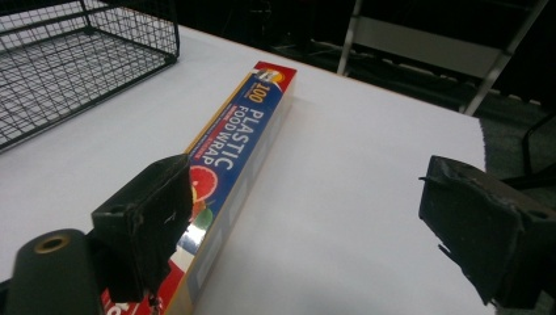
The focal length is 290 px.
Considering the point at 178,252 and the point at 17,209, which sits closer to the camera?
the point at 178,252

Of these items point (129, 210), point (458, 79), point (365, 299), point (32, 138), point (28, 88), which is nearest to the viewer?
point (129, 210)

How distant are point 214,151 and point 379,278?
16.7 cm

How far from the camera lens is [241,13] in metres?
1.569

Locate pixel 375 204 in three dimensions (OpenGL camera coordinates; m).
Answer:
(0.096, -0.046, -0.280)

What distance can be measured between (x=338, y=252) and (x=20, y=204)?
273mm

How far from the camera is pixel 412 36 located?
148.0 centimetres

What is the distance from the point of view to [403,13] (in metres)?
1.635

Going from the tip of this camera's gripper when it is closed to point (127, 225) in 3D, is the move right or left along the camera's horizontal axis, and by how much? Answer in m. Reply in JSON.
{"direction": "left", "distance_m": 0.041}

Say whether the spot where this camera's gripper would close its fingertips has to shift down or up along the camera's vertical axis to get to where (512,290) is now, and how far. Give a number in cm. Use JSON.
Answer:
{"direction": "down", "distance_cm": 2.3}

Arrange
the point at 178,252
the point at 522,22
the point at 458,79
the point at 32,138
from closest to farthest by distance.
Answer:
the point at 178,252, the point at 32,138, the point at 522,22, the point at 458,79

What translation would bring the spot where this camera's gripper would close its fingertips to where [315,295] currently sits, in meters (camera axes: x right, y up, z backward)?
(0.019, -0.096, -0.099)

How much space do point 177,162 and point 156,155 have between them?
0.233 metres

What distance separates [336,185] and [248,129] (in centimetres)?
10.8

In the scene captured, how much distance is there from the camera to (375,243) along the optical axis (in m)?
0.248

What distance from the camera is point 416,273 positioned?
0.231 meters

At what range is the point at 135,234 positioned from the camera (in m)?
0.063

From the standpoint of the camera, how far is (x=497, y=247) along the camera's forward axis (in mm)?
66

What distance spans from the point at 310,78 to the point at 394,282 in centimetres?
32.6

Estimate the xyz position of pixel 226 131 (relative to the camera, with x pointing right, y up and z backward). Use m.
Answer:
(-0.045, 0.022, -0.252)

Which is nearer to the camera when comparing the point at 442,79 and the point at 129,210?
the point at 129,210

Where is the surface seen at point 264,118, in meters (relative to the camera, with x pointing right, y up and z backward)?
(-0.013, 0.037, -0.274)

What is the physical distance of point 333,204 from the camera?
276 millimetres

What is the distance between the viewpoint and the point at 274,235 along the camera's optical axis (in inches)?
9.62

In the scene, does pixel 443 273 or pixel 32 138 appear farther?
pixel 32 138

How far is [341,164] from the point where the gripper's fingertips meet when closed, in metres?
0.213

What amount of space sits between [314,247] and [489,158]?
160.5 cm
